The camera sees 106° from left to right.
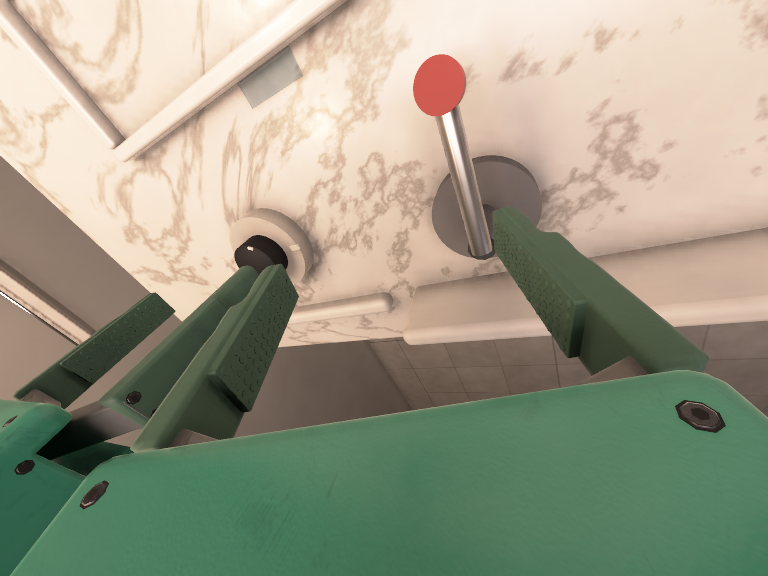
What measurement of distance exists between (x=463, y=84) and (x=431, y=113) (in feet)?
0.08

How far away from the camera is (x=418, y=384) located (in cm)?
219.5

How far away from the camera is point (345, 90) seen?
0.935ft

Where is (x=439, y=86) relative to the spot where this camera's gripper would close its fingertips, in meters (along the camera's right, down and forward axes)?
(0.036, -0.119, 0.047)

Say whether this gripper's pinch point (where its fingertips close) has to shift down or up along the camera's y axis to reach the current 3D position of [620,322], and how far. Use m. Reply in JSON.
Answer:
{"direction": "down", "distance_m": 0.023}

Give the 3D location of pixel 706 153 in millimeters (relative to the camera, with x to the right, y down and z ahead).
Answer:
(271, -113, 243)

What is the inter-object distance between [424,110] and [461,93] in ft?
0.09

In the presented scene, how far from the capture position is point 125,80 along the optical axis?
0.34 meters

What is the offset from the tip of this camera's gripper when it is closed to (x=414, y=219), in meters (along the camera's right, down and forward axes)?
(0.036, -0.069, 0.209)

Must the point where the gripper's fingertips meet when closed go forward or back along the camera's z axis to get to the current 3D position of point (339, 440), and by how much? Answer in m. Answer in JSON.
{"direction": "back", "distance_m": 0.099}

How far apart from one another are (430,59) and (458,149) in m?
0.06

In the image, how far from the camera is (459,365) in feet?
6.28

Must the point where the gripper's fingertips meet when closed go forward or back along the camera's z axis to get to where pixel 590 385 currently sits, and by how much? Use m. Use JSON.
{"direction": "back", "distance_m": 0.101}

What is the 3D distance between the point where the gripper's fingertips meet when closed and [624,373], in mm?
104

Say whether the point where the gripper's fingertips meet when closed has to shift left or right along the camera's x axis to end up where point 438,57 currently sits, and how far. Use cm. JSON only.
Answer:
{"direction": "right", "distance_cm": 3.4}

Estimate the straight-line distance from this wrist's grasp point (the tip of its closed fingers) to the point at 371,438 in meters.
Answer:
0.11

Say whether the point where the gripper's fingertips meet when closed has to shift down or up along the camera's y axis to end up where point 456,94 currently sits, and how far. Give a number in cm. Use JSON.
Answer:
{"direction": "up", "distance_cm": 11.3}

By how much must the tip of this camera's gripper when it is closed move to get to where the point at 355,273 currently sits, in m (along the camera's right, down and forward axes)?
(-0.045, -0.007, 0.293)

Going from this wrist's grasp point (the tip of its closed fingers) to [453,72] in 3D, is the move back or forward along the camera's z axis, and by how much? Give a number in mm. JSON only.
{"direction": "forward", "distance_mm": 41}

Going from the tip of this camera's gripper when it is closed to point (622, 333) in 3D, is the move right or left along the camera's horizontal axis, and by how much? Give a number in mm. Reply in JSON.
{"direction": "right", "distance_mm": 51}
